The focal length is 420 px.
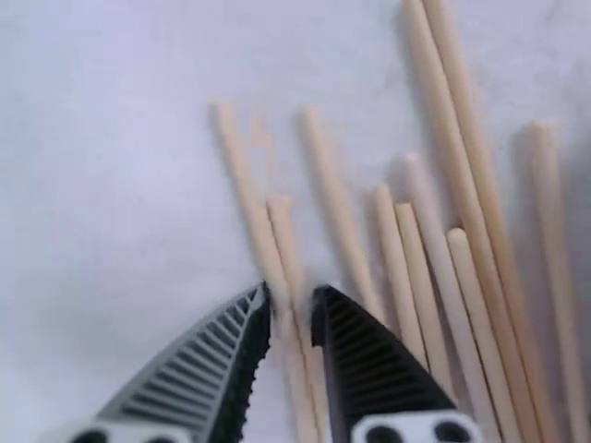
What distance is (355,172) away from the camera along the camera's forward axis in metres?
0.11

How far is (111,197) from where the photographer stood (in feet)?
0.39

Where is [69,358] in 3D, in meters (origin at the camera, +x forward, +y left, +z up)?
(0.131, 0.071, -0.042)

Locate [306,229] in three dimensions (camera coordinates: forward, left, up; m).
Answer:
(0.117, -0.003, -0.002)

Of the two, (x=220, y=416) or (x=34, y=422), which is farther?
(x=34, y=422)

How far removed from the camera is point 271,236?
0.12m

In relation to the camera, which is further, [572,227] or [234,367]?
[572,227]

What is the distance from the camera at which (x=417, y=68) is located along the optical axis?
0.11 m

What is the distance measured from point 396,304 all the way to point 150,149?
0.08 m

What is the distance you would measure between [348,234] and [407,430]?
54mm

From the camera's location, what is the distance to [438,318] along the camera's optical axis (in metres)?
0.12

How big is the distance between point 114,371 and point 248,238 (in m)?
0.06

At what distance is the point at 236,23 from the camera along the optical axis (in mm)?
105

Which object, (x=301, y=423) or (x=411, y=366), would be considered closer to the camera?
(x=411, y=366)

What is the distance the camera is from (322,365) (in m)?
0.13

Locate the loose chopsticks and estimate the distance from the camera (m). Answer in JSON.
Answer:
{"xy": [462, 212], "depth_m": 0.113}

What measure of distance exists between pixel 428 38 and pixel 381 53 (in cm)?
1.2

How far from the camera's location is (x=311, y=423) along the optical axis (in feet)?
0.43
